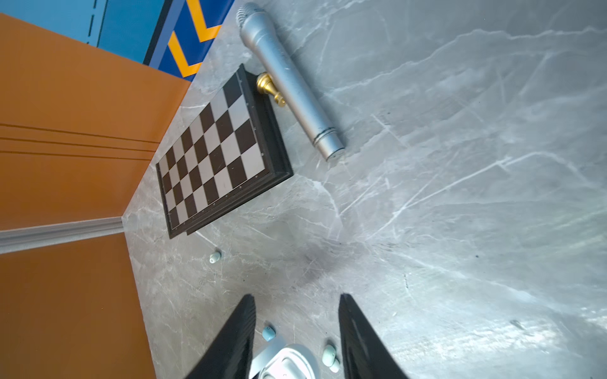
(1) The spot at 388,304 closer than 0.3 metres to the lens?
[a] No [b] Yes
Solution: [b] Yes
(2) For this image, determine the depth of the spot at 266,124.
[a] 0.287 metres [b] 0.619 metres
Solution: [a] 0.287 metres
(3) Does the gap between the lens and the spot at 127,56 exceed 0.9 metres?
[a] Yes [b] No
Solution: [b] No
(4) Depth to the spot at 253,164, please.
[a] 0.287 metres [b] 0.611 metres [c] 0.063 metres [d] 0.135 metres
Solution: [a] 0.287 metres
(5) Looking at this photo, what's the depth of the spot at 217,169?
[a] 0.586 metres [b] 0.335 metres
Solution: [b] 0.335 metres
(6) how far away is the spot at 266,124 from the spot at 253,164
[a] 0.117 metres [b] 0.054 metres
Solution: [b] 0.054 metres
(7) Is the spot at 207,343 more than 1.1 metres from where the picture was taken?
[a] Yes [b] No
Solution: [b] No
